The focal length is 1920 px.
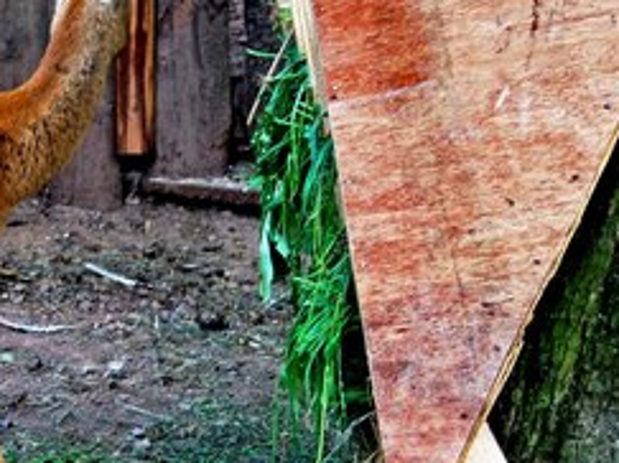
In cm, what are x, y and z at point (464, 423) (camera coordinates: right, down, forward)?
(34, 43, 428)

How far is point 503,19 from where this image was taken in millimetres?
4043

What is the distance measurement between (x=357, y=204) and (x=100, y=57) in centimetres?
193

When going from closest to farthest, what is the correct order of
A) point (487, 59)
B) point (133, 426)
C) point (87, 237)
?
point (487, 59) → point (133, 426) → point (87, 237)

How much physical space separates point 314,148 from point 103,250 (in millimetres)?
3612

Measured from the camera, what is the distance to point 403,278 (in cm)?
417

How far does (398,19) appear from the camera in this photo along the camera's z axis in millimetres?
4011

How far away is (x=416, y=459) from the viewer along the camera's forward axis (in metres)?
4.31

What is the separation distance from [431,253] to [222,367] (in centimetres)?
285

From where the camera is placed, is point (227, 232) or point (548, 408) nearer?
point (548, 408)

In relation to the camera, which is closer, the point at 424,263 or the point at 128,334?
the point at 424,263

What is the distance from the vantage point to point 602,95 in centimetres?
408

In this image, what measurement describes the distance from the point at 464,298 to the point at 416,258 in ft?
0.48

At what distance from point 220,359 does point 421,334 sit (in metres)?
2.86

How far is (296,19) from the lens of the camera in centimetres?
454

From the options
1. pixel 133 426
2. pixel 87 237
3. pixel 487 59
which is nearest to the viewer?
pixel 487 59

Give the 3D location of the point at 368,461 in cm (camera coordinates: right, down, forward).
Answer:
(15, 60, 503)

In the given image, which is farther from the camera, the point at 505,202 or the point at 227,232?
the point at 227,232

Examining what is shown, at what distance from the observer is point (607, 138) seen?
4.11 m

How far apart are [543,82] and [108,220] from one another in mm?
4648

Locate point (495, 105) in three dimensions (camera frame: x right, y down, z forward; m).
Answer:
(0.39, -0.26, 4.09)

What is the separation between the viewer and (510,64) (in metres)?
4.07

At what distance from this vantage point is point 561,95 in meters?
4.09
